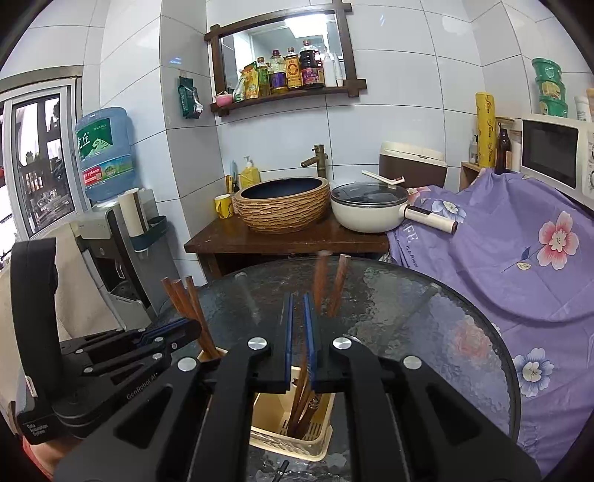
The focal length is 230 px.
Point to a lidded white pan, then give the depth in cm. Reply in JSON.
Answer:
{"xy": [368, 211], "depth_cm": 68.9}

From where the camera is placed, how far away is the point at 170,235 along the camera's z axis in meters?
0.956

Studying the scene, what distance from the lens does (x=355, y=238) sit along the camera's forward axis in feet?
2.450

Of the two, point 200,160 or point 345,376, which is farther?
point 200,160

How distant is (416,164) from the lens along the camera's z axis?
764 mm

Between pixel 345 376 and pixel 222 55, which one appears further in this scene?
pixel 222 55

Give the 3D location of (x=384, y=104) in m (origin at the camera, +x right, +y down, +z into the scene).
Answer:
(0.417, -0.646, 0.888)

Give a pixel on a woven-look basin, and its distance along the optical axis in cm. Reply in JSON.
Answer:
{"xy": [282, 208], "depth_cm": 76.8}

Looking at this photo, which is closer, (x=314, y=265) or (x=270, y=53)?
(x=314, y=265)

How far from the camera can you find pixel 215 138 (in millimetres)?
1097

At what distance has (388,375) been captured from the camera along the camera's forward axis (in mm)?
65

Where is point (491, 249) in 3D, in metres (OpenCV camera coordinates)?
(0.593, 0.029, 0.507)

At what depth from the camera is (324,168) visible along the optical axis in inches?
39.95

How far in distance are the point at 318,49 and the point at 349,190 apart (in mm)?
695

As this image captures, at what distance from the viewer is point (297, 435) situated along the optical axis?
185 millimetres

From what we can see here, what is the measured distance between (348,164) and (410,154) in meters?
0.348

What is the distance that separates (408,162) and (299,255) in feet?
1.786

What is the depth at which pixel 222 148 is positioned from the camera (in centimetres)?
113.9

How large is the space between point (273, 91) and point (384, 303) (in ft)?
3.198
